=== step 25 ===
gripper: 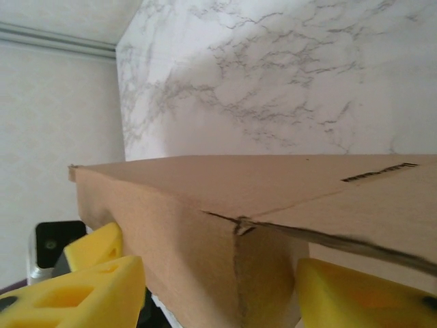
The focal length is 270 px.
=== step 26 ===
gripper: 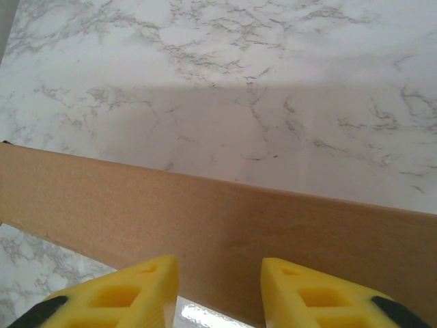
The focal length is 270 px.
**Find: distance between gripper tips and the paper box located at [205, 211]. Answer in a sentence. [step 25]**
The Euclidean distance from the gripper fingertips to the paper box located at [205, 211] is 1.0 in.

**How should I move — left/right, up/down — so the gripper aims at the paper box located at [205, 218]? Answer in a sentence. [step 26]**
Lining up the fingers on the paper box located at [205, 218] means moving them 0.3 in left and 0.1 in up.

